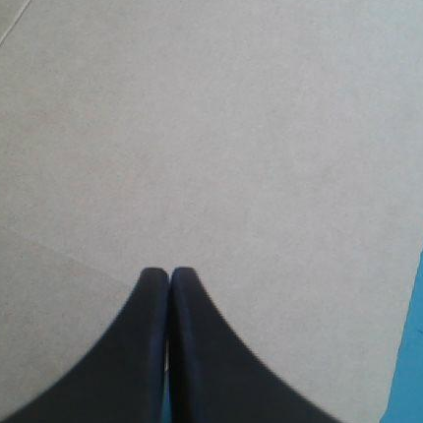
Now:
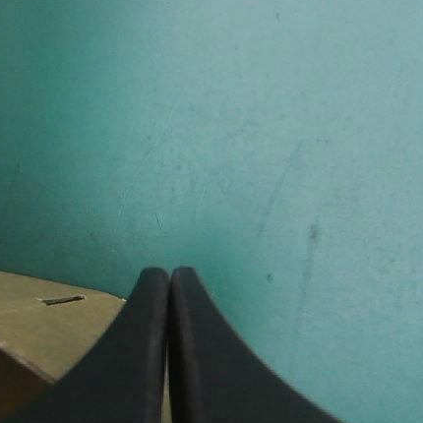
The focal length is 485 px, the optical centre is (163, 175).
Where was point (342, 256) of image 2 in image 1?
[415, 8]
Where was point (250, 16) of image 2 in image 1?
out of view
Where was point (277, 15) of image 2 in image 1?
out of view
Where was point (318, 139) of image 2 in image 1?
out of view
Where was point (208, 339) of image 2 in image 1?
on the gripper
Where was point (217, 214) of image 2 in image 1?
out of view
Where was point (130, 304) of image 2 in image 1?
on the gripper
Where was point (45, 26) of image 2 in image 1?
out of view
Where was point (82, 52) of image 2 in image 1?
out of view
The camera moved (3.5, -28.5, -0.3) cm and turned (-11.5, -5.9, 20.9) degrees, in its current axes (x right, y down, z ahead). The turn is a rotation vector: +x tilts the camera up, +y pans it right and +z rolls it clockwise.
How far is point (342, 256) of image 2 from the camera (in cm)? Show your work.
Match in image 1: (415, 8)
Lens distortion: small
Corrected for the turn = (415, 8) rotated by (11.5, 5.9, -20.9) degrees = (405, -231)
Shift in y = -231 − 256 = -487 px
Pixels from centre = -231 − 175 = -406 px
Depth = (focal length × move down − pixels from centre × move ahead) ÷ shift = (485 × (-28.5) − (-406) × (-0.3)) ÷ (-487) = (-13822.5 − 121.8) ÷ (-487) = -13944.3 ÷ (-487) = 28.6 cm
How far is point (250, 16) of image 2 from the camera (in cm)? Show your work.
Match in image 1: out of view, so can't triangulate
Estimated depth ≈ 31.6 cm
